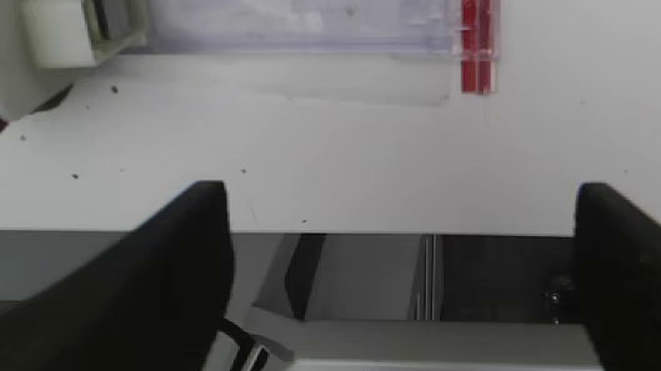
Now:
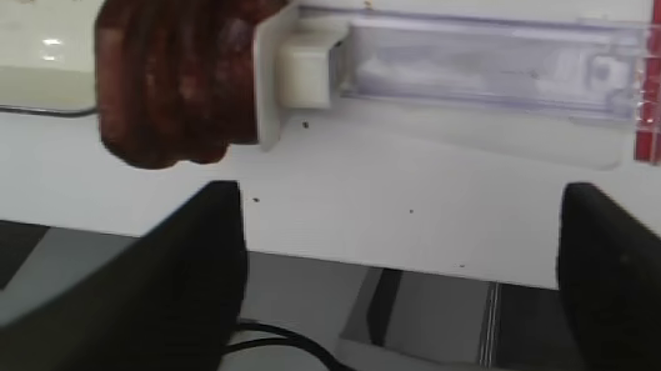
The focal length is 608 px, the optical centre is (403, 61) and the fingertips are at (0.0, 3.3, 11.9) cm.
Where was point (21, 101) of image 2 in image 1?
out of view
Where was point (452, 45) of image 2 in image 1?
out of view
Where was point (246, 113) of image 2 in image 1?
out of view
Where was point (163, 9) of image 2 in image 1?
out of view
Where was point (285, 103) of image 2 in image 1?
[38, 64]
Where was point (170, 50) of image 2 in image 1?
out of view
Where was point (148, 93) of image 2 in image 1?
out of view
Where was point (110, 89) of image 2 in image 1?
out of view
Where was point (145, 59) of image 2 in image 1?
out of view
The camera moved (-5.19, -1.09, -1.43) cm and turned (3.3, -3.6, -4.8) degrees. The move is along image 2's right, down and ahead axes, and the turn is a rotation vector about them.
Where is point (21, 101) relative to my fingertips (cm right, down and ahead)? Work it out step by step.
Match in image 1: out of view, so can't triangulate
Depth by eye ≈ 22.6 cm
Right of the camera ≈ -14.0 cm
Down from the camera ≈ 1.5 cm
From the fingertips = (right, down, depth) - fingertips = (-14.0, 1.5, 22.6) - (0.0, 3.3, 11.9) = (-14.0, -1.8, 10.7) cm
Between the fingers? no
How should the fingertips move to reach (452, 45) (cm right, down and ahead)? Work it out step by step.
Match in image 1: out of view, so can't triangulate
Depth by eye ≈ 22.3 cm
Right of the camera = (x - centre x) · depth / focal length = (452 - 403) · 22.3 / 608 = 1.8 cm
Down from the camera = (y - centre y) · depth / focal length = (45 - 61) · 22.3 / 608 = -0.6 cm
From the fingertips = (right, down, depth) - fingertips = (1.8, -0.6, 22.3) - (0.0, 3.3, 11.9) = (1.8, -3.9, 10.4) cm
Between the fingers? no
